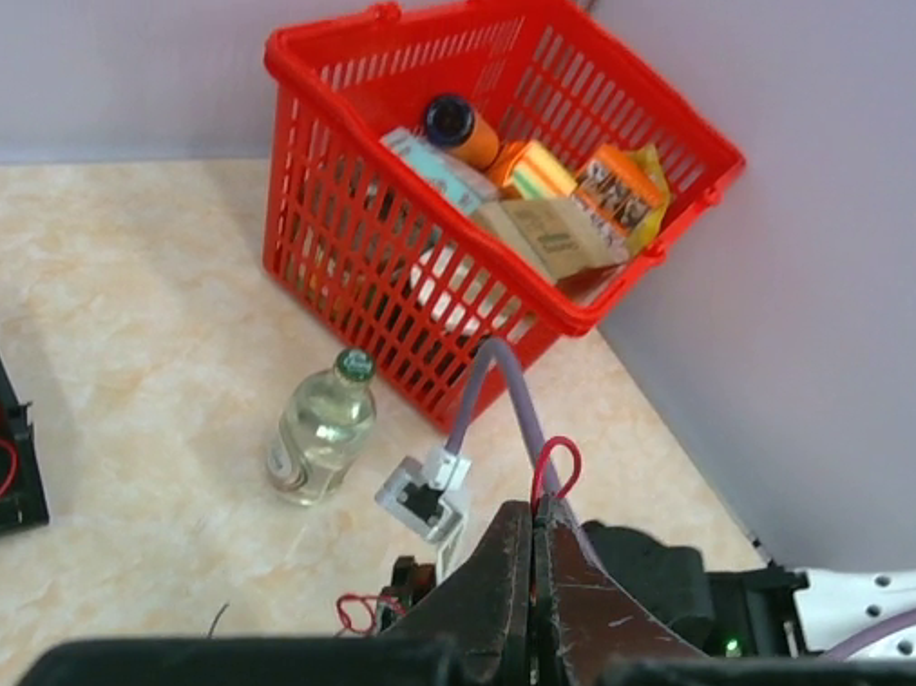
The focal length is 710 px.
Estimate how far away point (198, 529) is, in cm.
53.5
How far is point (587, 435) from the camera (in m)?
0.790
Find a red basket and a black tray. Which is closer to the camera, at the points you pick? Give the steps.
Red basket: at (366, 243), depth ≈ 58.0 cm
Black tray: at (20, 507), depth ≈ 45.2 cm
Depths: 45.2 < 58.0
Closer to the camera: black tray
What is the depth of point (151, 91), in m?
0.663
